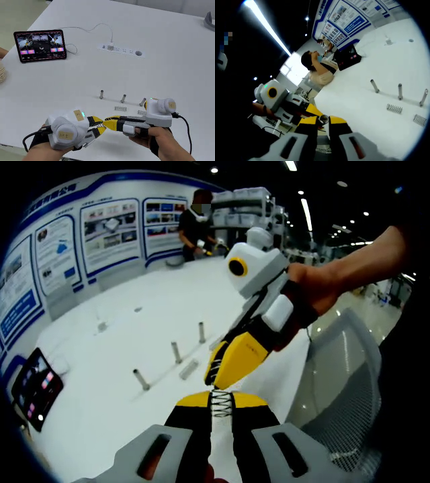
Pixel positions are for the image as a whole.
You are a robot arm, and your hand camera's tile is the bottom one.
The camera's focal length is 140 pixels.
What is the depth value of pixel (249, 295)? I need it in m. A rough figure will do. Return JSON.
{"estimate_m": 0.19}
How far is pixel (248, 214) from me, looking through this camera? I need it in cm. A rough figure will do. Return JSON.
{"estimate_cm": 188}
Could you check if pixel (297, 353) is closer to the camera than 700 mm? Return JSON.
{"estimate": true}
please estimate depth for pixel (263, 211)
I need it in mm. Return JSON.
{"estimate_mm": 1567}
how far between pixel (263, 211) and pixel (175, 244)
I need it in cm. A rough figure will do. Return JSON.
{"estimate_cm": 165}
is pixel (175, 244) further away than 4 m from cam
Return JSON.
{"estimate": false}
